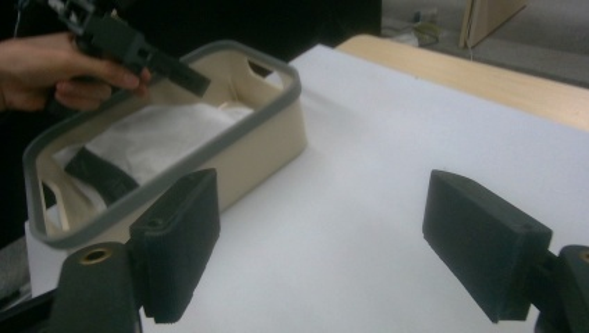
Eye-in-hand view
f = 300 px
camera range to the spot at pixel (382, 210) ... 279 millimetres
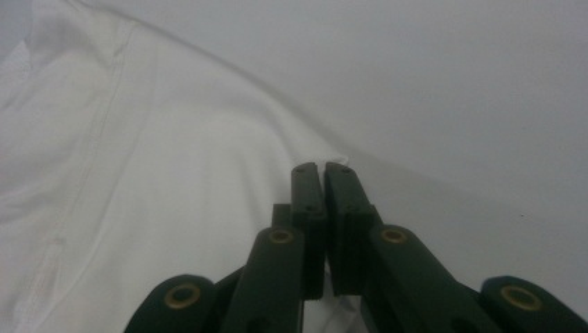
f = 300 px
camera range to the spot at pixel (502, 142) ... 119 millimetres
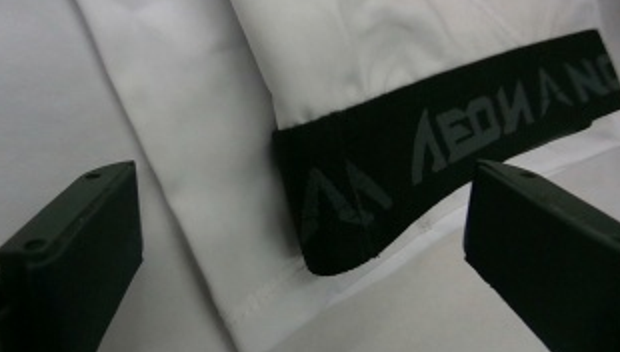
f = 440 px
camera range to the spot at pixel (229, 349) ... 113 millimetres
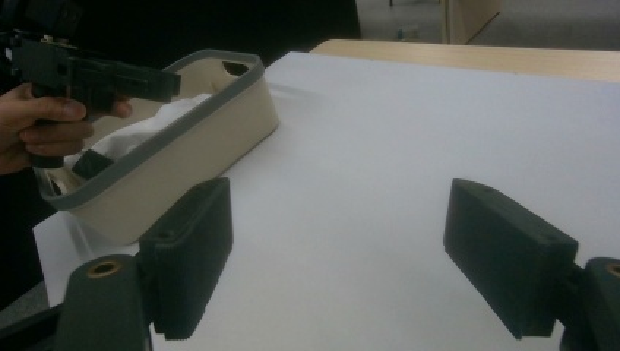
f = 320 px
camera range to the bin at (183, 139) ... 334 millimetres
